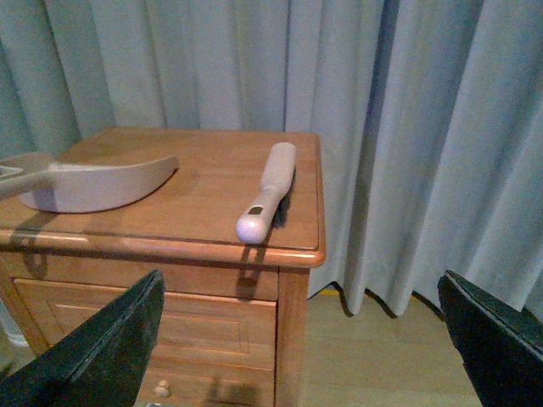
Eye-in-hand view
How deep is the pale handle at pixel (19,184) relative to the fingertips, in the gripper's pointing direction? Tell me briefly.
Answer: That'd be 24.5 cm.
Sideways distance, fingertips to the pale handle at pixel (19,184)? Tell me briefly.
Answer: From here, 27.8 cm left.
